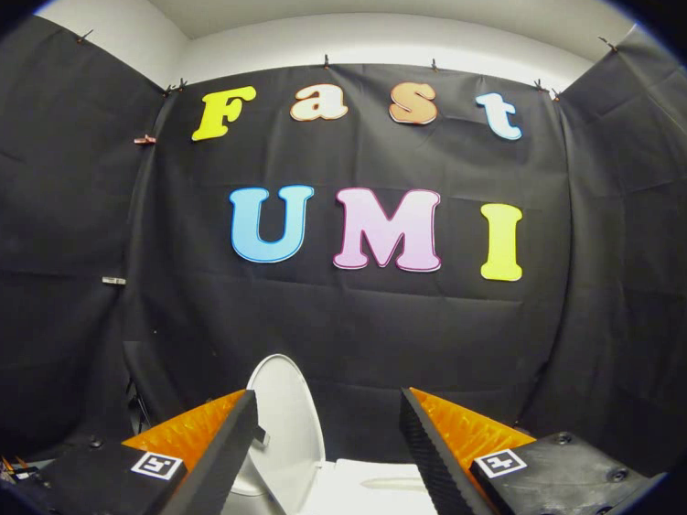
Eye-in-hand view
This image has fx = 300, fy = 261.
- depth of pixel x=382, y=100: 44.1 inches
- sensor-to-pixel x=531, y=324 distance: 37.1 inches
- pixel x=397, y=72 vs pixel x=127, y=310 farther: Pixel x=397, y=72
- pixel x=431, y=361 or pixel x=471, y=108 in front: Pixel x=431, y=361
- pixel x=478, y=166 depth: 41.0 inches
